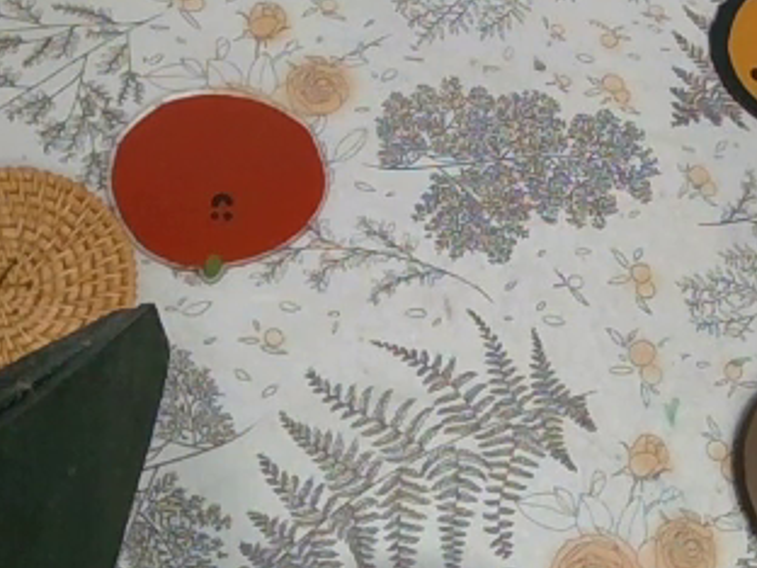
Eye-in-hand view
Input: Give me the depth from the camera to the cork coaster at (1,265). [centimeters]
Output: 39.5 cm
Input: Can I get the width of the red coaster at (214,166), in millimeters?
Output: 85 mm
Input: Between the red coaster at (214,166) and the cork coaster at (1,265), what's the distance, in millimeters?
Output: 90 mm
